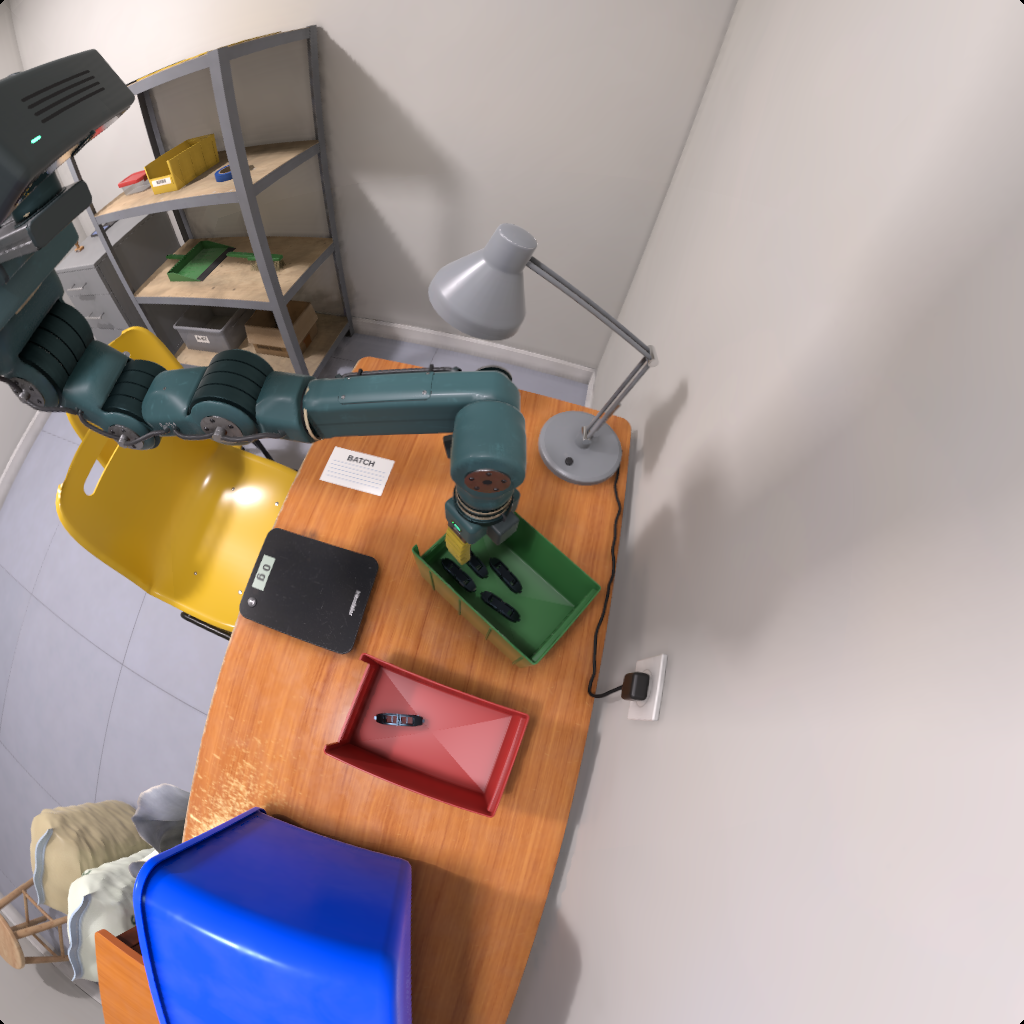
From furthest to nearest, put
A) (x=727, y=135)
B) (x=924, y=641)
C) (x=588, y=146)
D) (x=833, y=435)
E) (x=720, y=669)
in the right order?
(x=588, y=146) → (x=727, y=135) → (x=720, y=669) → (x=833, y=435) → (x=924, y=641)

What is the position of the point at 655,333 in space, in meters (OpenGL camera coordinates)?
(0.339, 0.421, -0.930)

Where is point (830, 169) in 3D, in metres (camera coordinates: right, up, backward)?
(0.332, 0.357, -0.263)

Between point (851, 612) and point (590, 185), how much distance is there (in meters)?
1.413

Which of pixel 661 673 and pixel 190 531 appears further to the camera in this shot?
pixel 190 531

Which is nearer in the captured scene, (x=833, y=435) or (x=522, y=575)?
(x=833, y=435)

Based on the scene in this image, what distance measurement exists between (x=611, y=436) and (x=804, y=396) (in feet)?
1.761

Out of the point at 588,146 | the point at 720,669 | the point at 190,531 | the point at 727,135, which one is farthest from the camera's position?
the point at 588,146

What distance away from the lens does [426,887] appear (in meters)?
0.490

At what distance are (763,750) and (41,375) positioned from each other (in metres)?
0.784

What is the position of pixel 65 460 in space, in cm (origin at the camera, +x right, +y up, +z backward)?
(-236.7, 27.3, -141.8)

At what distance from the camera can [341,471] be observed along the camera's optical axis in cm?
76.9

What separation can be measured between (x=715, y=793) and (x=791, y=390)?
0.377 m

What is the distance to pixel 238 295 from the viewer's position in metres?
1.232

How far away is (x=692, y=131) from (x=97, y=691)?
9.233 ft

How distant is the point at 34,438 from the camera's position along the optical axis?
141.5 cm

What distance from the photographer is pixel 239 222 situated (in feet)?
4.437

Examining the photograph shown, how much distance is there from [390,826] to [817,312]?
0.852m

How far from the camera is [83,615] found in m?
1.164

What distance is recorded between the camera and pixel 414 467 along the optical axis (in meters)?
0.792

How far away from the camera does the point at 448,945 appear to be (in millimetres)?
443

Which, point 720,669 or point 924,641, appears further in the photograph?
point 720,669

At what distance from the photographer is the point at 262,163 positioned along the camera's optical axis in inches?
35.96
